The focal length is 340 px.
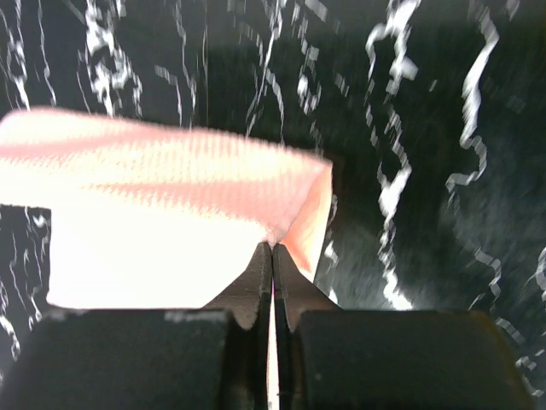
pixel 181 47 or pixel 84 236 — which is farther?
pixel 84 236

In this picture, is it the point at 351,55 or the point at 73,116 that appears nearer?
the point at 351,55

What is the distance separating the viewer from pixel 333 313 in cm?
3.4

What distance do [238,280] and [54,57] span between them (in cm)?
28.6

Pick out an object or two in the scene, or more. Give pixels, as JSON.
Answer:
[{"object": "pink towel", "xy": [171, 222]}]

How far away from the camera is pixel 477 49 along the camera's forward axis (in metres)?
0.168

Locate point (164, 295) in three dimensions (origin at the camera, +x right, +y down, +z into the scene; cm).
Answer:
(-9.1, 7.0, 27.0)

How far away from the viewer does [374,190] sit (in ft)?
0.654

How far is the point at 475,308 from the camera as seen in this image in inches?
7.50

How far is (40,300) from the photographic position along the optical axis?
34.2 centimetres

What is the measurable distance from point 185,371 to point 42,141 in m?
0.288

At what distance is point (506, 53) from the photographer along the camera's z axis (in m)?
0.164

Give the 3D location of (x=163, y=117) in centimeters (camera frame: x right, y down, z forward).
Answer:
(-8.3, -6.7, 24.5)

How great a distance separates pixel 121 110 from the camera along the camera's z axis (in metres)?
0.258

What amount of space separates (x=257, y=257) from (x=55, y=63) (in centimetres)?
27.1

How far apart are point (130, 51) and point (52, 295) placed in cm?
24.7

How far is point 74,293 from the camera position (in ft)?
1.022

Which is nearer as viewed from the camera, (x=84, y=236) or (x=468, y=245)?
(x=468, y=245)
